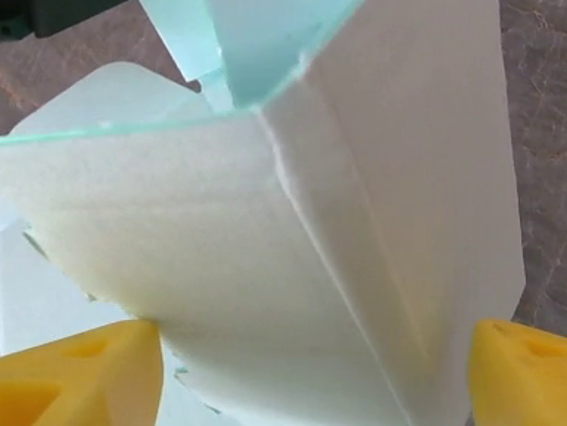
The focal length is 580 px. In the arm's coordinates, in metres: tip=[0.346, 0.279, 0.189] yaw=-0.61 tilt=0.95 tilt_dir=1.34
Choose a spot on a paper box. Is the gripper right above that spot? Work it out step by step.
Paper box: at (310, 215)
Going straight down, the gripper lands at: (316, 346)
Error right in the image ≈ 0.015 m
Error up in the image ≈ 0.013 m
Image right, in the arm's axes = (cos(yaw), sin(yaw)) = (cos(-0.61), sin(-0.61)) = (0.820, -0.573)
Image up, in the arm's axes = (-sin(yaw), cos(yaw)) = (0.573, 0.820)
Move = error right × image right + error up × image up = 0.015 × (0.820, -0.573) + 0.013 × (0.573, 0.820) = (0.020, 0.002) m
Target = tip + move = (0.346, 0.279) + (0.020, 0.002) = (0.366, 0.281) m
Distance to move = √(0.020² + 0.002²) = 0.02010 m
Lined up (within 0.02 m)? 0.02010 ≥ 0.02, so no
